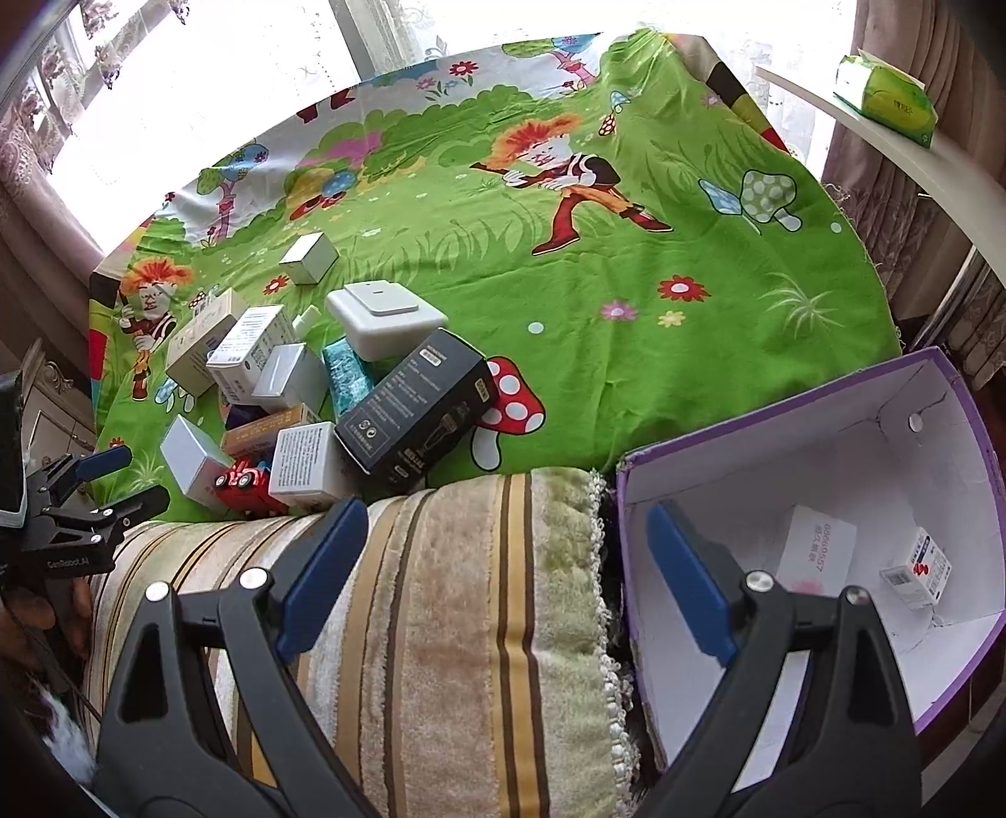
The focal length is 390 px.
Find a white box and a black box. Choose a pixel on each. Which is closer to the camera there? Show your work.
White box: pixel (385, 319), depth ~ 22.5 cm
Black box: pixel (434, 396), depth ~ 18.8 cm
Compare the depths: 18.8 < 22.5
Closer: black box
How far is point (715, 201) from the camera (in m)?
0.246
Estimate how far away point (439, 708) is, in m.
0.086
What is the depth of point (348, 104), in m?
0.455
